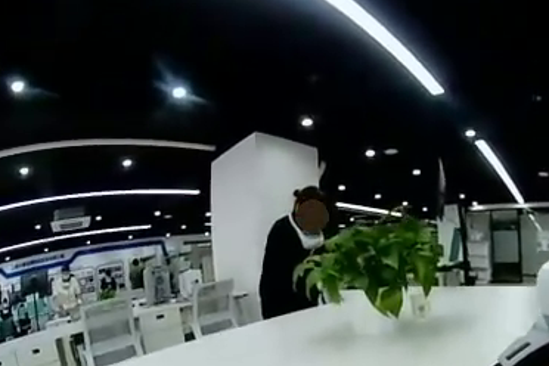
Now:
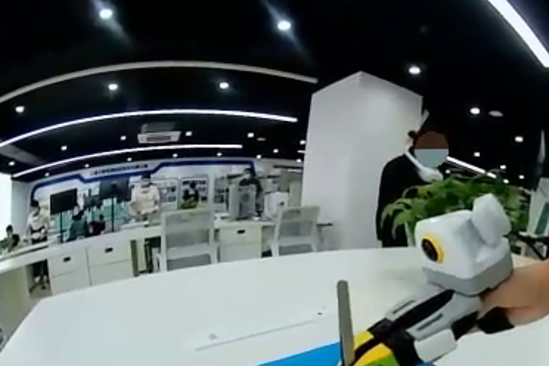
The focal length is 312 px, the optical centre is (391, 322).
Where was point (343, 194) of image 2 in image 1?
[253, 261]
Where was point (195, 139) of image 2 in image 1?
[105, 223]
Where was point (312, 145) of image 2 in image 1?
[215, 217]
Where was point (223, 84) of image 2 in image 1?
[126, 162]
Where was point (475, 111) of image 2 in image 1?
[370, 153]
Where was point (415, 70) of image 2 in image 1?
[307, 122]
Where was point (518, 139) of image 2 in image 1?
[416, 172]
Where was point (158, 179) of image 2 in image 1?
[76, 269]
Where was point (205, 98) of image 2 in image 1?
[111, 177]
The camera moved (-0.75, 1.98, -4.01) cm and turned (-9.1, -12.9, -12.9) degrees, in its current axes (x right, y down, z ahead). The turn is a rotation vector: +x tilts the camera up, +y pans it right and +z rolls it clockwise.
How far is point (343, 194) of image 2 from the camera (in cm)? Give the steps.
Match in image 1: (253, 261)
Lens distortion: too large to triangulate
Depth by eye ~ 307.5 cm
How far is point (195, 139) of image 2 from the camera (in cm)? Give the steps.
Match in image 1: (105, 223)
Lens distortion: too large to triangulate
Depth by eye ~ 420.4 cm
